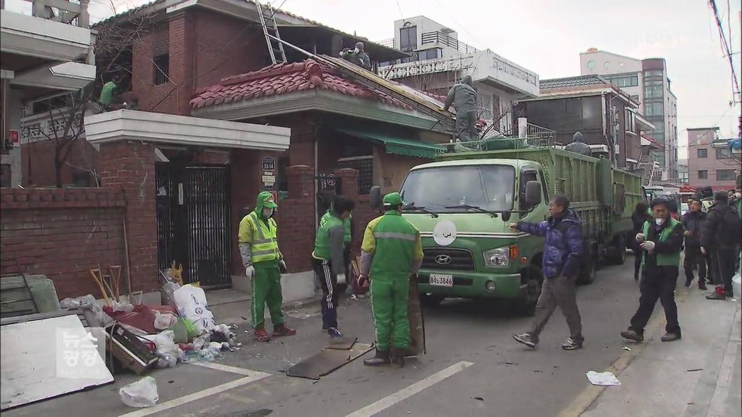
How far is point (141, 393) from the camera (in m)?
5.05
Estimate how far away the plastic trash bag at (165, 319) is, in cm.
693.0
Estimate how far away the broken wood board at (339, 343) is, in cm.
714.5
